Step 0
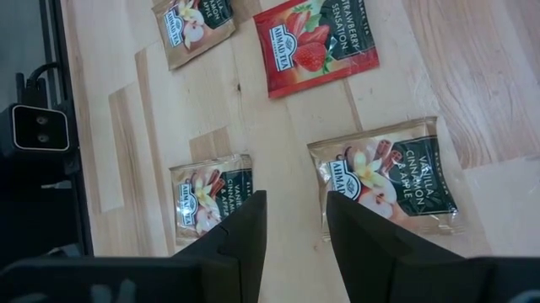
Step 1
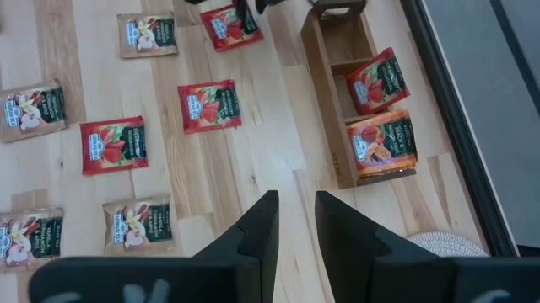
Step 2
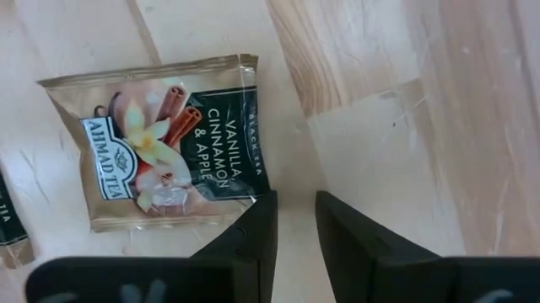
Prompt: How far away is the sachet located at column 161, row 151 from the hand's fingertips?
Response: 5.6 centimetres

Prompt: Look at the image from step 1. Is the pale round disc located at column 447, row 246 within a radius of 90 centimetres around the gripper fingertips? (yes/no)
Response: yes

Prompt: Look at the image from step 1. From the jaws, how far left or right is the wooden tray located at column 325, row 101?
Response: right: 6.1 centimetres

